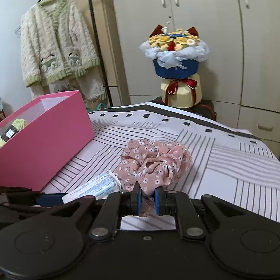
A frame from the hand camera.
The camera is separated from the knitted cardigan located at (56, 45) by 841 mm.
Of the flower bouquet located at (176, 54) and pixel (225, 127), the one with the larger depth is the flower bouquet located at (176, 54).
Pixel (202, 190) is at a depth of 204 mm.
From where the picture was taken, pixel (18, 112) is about 345 mm away.
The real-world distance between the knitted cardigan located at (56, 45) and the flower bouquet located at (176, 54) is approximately 825 mm.
